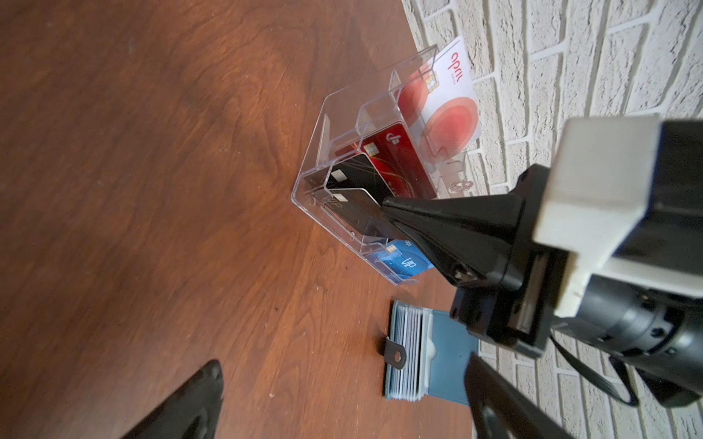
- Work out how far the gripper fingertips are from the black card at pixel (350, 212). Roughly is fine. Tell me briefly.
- Around 13 cm, I'd say.
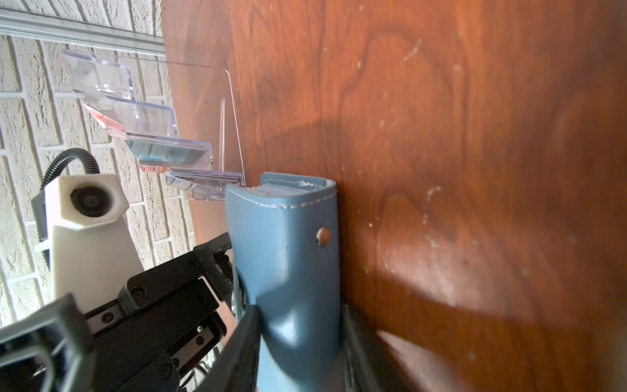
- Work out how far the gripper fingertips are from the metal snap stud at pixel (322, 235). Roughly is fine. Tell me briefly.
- Around 4 cm, I'd say.
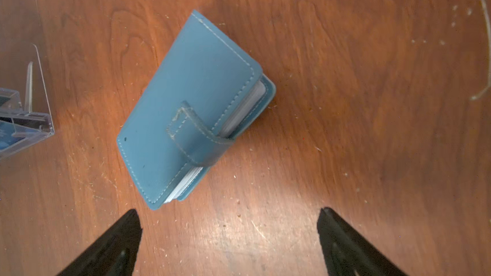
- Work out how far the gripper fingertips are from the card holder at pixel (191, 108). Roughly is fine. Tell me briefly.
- Around 6 cm, I'd say.
